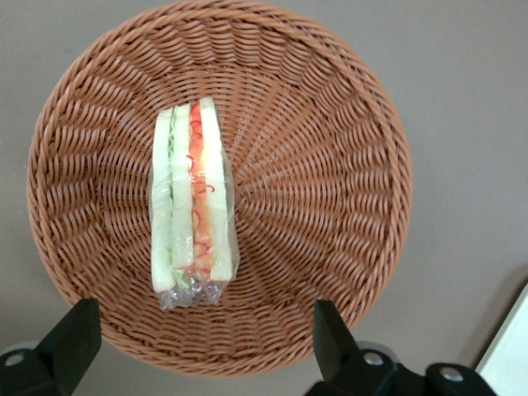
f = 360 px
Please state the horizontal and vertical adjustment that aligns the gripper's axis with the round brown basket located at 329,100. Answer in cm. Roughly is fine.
Right: 9 centimeters and up: 10 centimeters
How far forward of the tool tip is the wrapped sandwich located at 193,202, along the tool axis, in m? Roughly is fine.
0.07 meters
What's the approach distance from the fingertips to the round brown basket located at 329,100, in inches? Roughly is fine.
6 inches
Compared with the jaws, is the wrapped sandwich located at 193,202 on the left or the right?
Left
